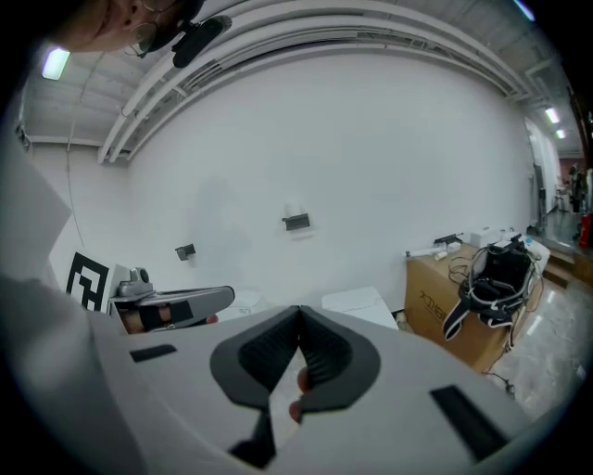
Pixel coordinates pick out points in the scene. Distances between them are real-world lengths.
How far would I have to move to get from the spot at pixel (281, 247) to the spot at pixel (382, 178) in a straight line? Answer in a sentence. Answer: Measured point to point, the spot at pixel (281, 247) and the spot at pixel (382, 178) are 89.1 centimeters apart.
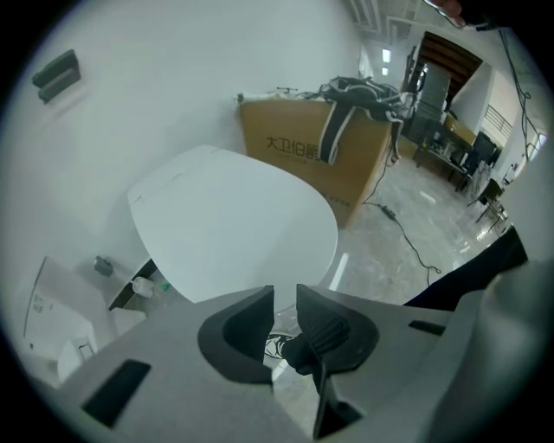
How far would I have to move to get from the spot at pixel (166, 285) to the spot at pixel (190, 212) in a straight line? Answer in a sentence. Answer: Measured point to point, the spot at pixel (166, 285) and the spot at pixel (190, 212) are 64.7 centimeters apart.
